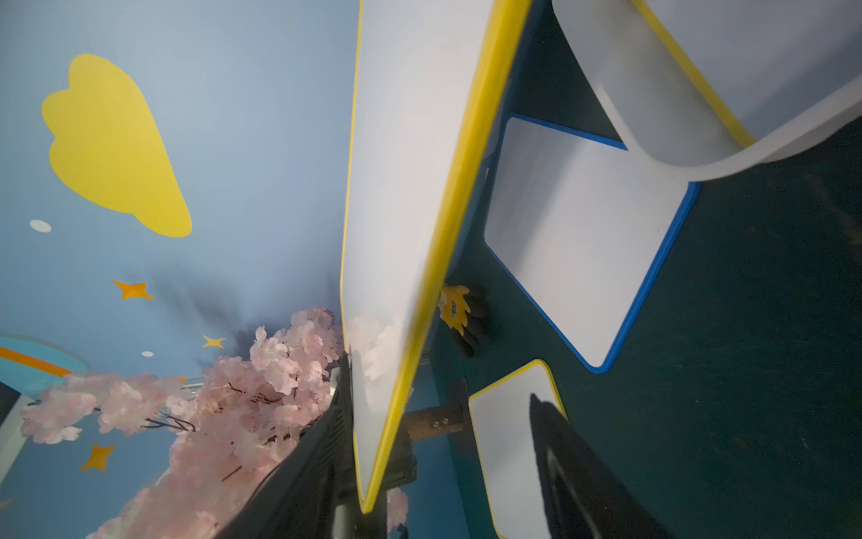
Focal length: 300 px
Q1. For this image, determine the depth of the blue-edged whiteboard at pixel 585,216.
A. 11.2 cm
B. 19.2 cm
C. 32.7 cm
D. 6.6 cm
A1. C

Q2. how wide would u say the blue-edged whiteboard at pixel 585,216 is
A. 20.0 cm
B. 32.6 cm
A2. A

